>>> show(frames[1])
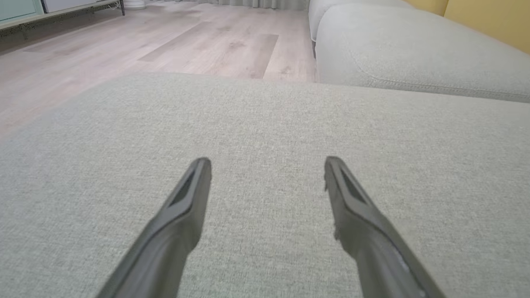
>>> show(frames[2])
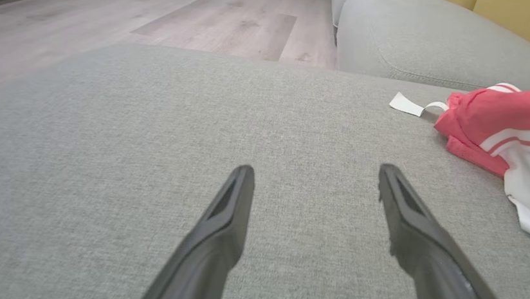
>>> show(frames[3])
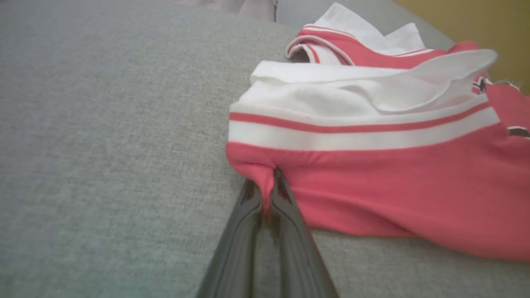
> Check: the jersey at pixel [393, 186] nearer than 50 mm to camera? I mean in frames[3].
no
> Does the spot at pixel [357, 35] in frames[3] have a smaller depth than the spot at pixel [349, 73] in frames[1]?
yes
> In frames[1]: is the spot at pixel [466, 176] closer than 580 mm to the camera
yes
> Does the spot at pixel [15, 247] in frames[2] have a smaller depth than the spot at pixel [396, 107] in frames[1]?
yes
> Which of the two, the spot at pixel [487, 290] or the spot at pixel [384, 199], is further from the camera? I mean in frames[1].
the spot at pixel [384, 199]
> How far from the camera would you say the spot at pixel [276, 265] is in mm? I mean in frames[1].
approx. 172 mm
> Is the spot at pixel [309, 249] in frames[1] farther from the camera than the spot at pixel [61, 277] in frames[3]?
yes
